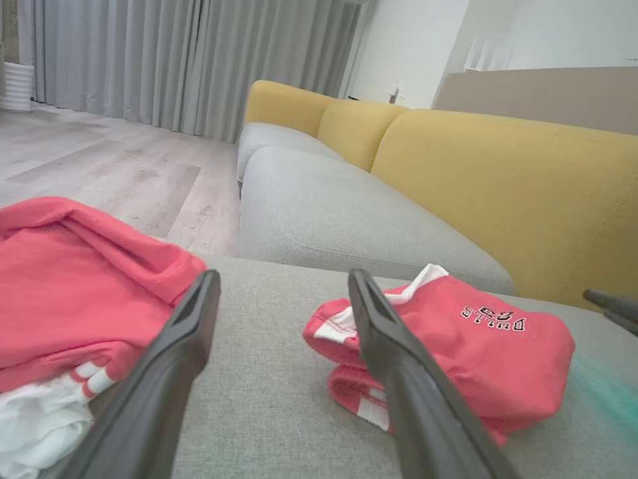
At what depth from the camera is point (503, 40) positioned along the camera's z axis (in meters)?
1.766

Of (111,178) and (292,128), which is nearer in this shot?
(111,178)

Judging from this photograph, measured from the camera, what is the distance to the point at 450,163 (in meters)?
1.114

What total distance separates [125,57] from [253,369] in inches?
145.02

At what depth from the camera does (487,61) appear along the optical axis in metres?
1.744

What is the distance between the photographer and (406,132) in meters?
1.450

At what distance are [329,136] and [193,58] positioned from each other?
1.764 meters

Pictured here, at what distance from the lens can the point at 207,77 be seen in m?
3.131

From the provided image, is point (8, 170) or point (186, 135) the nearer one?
point (8, 170)

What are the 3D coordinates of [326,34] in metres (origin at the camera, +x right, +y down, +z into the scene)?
(0.068, -1.992, 3.236)

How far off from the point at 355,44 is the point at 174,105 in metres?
1.854

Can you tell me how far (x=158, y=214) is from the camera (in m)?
1.292

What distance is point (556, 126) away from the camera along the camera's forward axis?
86.9 centimetres

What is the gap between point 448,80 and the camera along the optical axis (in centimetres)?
174.7

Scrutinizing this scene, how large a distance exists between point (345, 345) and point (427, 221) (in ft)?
2.476

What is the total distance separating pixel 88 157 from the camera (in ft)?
5.713

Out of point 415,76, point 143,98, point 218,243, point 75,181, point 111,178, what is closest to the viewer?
point 218,243

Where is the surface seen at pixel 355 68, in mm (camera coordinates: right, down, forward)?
(326, -1570, 3100)

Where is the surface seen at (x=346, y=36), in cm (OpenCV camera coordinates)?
(26.3, -199.0, 328.6)

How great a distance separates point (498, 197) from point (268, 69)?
9.763 feet

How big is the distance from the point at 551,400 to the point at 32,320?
0.323 metres

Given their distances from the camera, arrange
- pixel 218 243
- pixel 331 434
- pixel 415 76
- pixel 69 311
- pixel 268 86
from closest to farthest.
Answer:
1. pixel 69 311
2. pixel 331 434
3. pixel 218 243
4. pixel 415 76
5. pixel 268 86

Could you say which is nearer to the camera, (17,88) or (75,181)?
(75,181)
